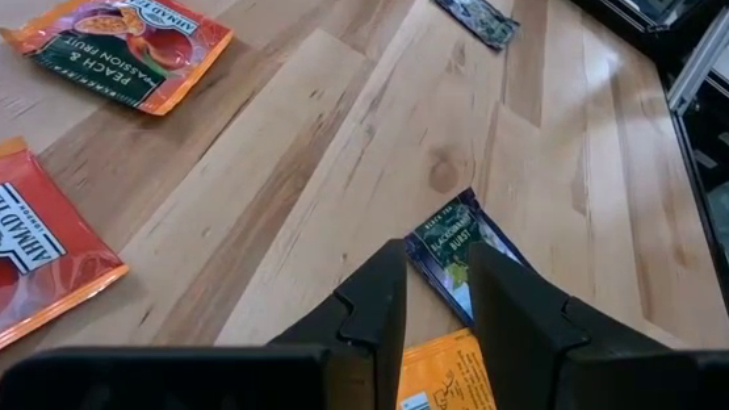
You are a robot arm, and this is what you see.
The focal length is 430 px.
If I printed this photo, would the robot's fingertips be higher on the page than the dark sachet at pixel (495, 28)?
No.
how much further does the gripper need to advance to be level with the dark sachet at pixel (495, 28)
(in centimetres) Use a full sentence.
The remaining forward travel before the fingers are even with the dark sachet at pixel (495, 28) is 31.6 centimetres.
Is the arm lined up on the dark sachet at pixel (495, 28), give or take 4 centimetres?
no
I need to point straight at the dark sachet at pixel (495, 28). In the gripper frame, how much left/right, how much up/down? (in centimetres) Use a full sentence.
To line the gripper up with the dark sachet at pixel (495, 28) in its own frame, it should move 7.0 centimetres right and 6.1 centimetres up.
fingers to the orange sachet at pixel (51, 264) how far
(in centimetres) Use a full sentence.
From the fingertips, the distance to the orange sachet at pixel (51, 264) comes to 12.5 centimetres.
